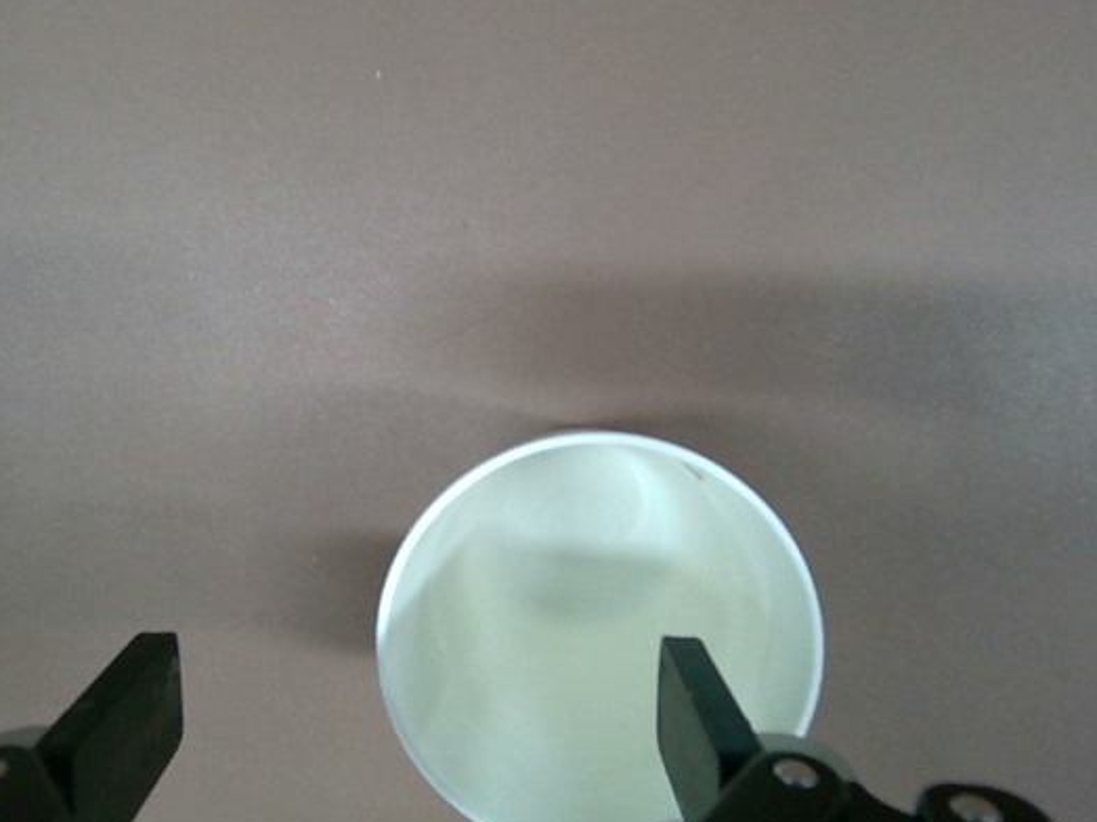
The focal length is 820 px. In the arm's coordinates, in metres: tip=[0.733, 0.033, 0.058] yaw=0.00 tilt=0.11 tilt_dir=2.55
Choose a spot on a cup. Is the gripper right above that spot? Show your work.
Cup: at (535, 590)
Where the gripper would land: (419, 681)
Gap right in the picture: about 0.023 m
Gap up in the picture: about 0.002 m
Picture right, in the arm's axes = (cos(yaw), sin(yaw)) = (cos(0.00), sin(0.00)) = (1.000, 0.000)
Picture up, in the arm's axes = (-sin(yaw), cos(yaw)) = (0.000, 1.000)
Move = gap right * picture right + gap up * picture up = 0.023 * (1.000, 0.000) + 0.002 * (0.000, 1.000) = (0.023, 0.002) m
New position = tip + move = (0.733, 0.033) + (0.023, 0.002) = (0.756, 0.035) m
Distance to move = sqrt(0.023^2 + 0.002^2) = 0.023 m
Lined up (within 0.02 m)? 0.023 >= 0.02, so no
